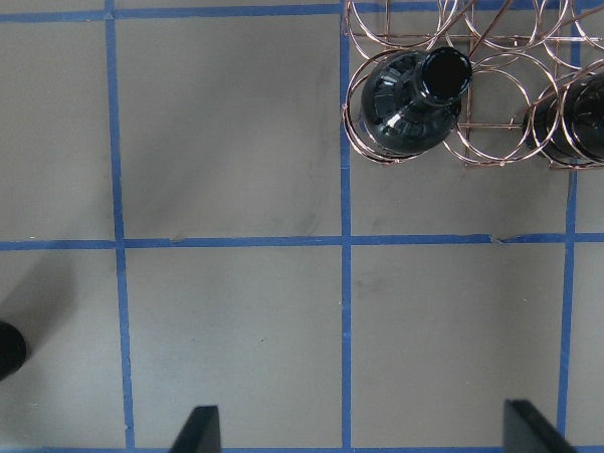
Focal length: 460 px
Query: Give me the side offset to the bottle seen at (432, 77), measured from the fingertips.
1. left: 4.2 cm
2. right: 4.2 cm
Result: 2
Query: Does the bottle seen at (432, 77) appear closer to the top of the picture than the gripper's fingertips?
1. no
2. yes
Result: 2
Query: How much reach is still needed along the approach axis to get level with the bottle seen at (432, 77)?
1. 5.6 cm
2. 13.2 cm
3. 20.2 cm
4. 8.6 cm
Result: 4
